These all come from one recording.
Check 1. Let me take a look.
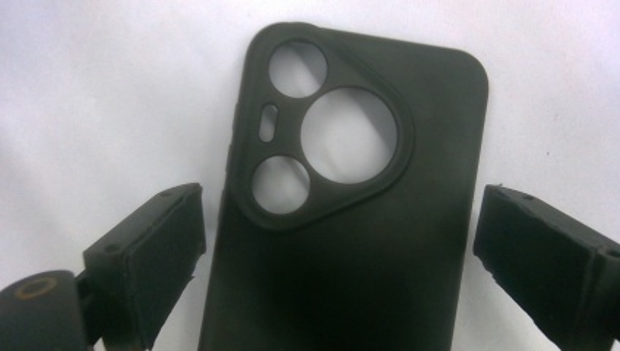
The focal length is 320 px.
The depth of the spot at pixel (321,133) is 111 millimeters.
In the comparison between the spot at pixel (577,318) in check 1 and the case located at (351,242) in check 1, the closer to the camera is the spot at pixel (577,318) in check 1.
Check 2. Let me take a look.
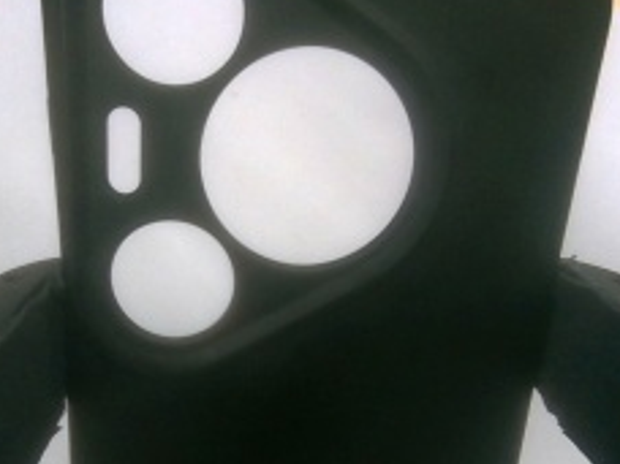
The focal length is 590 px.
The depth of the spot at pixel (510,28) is 79 millimeters.
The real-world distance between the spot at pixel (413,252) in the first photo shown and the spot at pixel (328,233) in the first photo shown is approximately 28 millimeters.
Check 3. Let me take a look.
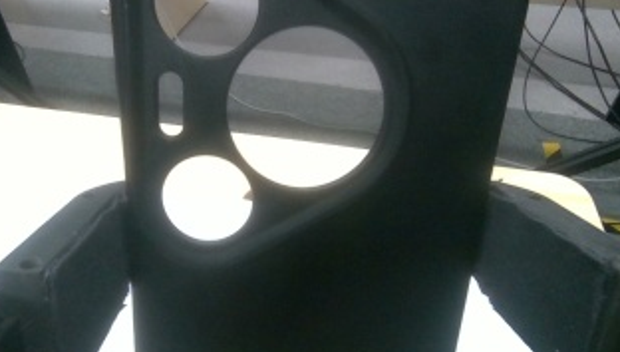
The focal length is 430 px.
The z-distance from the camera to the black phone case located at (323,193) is 87 millimeters.
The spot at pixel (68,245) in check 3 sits 67 millimeters from the camera.
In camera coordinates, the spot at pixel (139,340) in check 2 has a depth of 83 millimeters.
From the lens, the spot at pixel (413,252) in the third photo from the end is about 100 millimeters away.
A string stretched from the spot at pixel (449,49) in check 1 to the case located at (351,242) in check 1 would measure 70 millimeters.
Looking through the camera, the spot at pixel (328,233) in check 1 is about 100 millimeters away.
